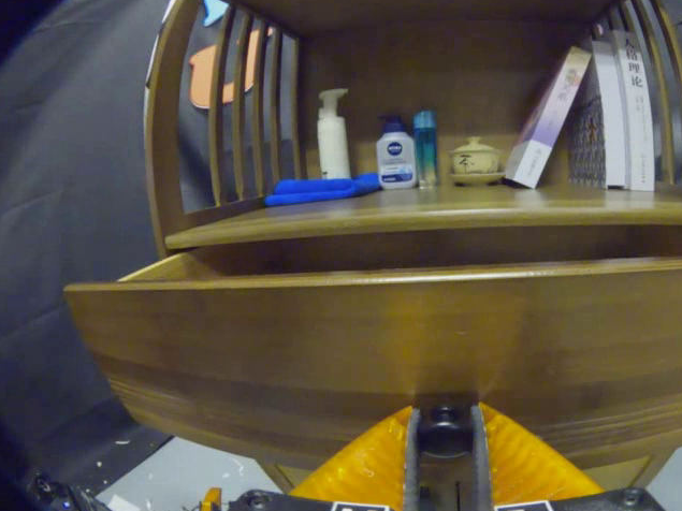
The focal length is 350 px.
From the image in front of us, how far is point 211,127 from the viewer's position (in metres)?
0.385

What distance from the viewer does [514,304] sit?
0.359ft

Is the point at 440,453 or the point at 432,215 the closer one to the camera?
the point at 440,453

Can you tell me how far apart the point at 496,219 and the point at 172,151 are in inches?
12.84

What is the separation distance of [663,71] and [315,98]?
1.852 feet

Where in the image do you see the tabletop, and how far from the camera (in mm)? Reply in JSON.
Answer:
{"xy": [460, 208], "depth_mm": 231}

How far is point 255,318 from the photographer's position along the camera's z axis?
0.144 meters

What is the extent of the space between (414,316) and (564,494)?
8.7 cm

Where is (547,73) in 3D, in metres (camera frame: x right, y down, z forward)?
(0.314, -0.370, 0.431)

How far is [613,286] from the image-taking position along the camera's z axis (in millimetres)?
95

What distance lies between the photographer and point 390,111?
55.0 centimetres

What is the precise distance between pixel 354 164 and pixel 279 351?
1.678ft

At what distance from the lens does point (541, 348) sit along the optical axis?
4.34 inches

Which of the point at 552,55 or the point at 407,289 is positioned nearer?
the point at 407,289

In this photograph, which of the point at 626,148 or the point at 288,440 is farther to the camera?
the point at 626,148

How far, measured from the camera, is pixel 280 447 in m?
0.170

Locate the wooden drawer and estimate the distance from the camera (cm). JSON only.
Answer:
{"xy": [460, 345], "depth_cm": 12.0}

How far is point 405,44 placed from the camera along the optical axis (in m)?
0.501

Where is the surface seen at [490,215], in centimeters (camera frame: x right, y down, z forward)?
(9.8, -3.2, 21.4)
